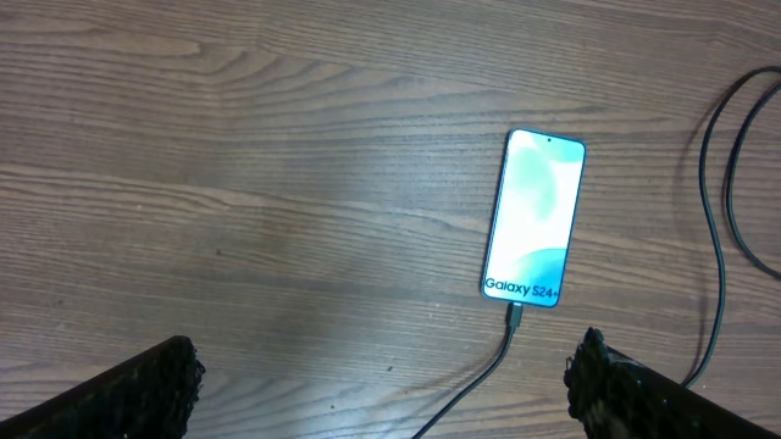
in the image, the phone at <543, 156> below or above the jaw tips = Above.
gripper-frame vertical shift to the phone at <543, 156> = Down: 3.6 cm.
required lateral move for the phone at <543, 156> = Right.
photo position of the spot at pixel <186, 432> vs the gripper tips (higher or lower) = Lower.
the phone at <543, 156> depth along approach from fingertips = 28.2 cm.
